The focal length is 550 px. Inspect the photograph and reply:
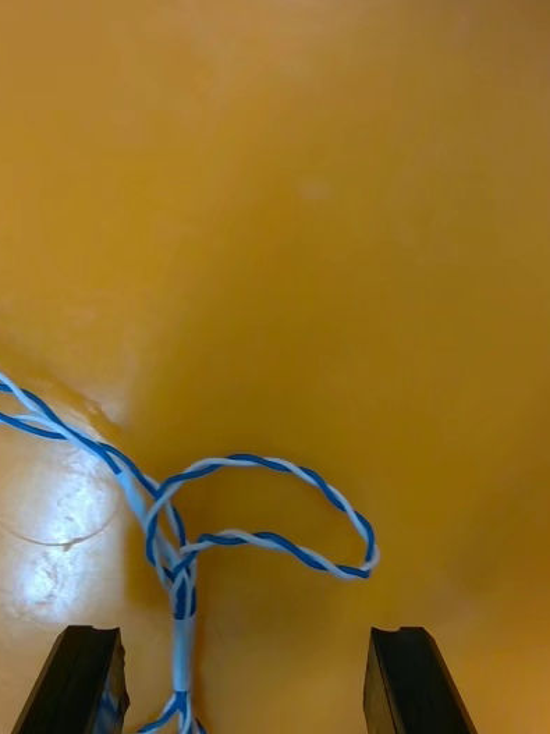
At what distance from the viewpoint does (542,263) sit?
0.10 m

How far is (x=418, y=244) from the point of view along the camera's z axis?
0.311 feet

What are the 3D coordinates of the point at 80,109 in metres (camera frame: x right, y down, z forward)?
(-0.032, -0.043, 0.090)

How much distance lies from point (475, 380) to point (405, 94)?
50 mm

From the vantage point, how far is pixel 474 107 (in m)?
0.09

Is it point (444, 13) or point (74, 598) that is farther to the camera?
point (74, 598)

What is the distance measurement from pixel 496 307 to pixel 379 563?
5.4cm

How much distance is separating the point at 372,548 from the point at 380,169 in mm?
71

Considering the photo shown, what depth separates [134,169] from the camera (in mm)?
92

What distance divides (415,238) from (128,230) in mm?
49

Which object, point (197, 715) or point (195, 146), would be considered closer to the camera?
point (195, 146)

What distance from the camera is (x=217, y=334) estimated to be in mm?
99

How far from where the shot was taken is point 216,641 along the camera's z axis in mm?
115

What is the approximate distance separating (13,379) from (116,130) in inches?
1.93

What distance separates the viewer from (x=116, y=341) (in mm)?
100

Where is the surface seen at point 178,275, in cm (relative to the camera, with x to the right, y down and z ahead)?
(-1.7, -1.6, 9.6)

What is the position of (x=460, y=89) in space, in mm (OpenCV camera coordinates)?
(29, -44, 89)

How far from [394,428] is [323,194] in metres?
0.04

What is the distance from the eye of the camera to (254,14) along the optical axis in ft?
0.28

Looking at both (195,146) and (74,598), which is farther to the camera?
(74,598)

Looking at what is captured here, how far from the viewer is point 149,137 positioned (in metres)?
0.09
